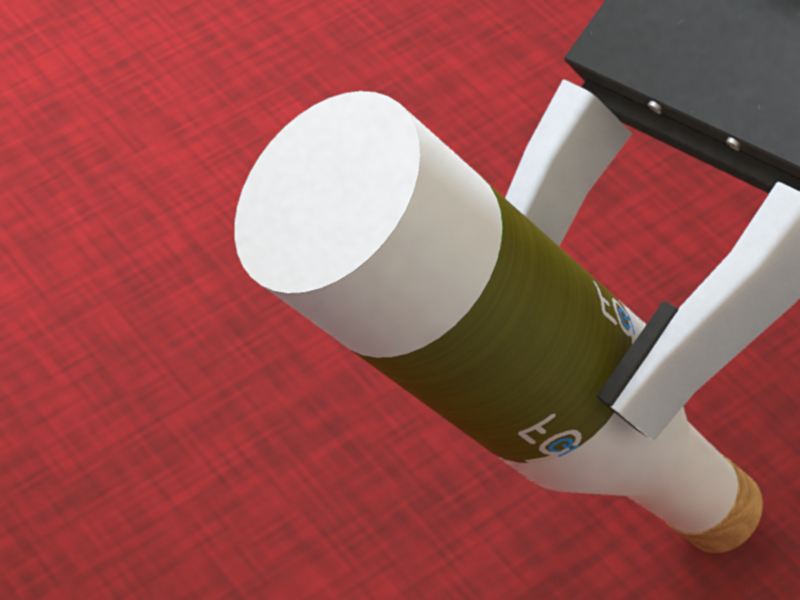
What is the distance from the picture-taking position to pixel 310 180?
55.9 cm

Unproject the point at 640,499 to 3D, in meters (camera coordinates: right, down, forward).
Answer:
(0.077, 0.064, 0.675)

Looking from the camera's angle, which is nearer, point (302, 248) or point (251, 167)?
point (302, 248)

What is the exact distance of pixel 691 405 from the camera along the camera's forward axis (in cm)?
76.0

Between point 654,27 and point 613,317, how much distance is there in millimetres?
100

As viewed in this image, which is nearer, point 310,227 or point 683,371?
point 310,227

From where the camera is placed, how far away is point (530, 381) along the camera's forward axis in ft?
1.928

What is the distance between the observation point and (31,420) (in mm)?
767

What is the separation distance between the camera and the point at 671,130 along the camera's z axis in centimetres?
64.3

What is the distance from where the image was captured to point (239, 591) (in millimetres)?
716

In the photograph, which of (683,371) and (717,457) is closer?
(683,371)

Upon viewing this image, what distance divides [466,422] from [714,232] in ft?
0.793

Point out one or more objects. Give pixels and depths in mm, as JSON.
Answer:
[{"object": "bottle", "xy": [470, 311], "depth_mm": 561}]

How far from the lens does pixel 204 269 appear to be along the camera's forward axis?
2.661 feet

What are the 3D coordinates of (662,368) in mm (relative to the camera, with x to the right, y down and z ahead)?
(75, 20, 600)

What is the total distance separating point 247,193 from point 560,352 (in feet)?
0.323

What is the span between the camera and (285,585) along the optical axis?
717 mm

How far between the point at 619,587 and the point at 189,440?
0.538 ft
